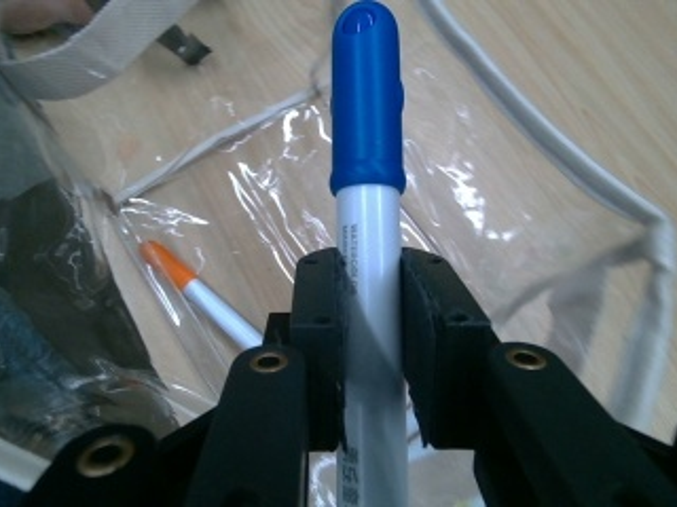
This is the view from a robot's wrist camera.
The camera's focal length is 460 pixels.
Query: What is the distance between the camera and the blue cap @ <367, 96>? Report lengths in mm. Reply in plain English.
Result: From where the picture was taken, the blue cap @ <367, 96> is about 125 mm away.
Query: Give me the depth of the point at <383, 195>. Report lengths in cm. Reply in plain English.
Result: Seen from the camera, the point at <383, 195> lies at a depth of 11.6 cm.
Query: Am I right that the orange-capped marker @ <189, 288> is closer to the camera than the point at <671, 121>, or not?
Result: Yes.
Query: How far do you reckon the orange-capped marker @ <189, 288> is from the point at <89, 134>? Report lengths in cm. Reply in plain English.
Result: The segment joining the orange-capped marker @ <189, 288> and the point at <89, 134> has a length of 15.7 cm.
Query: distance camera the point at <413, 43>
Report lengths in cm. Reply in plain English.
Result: From the viewpoint of this photo, the point at <413, 43> is 42.0 cm away.
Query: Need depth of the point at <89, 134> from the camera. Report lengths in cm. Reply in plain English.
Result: Relative to the camera, the point at <89, 134> sits at a depth of 35.8 cm.
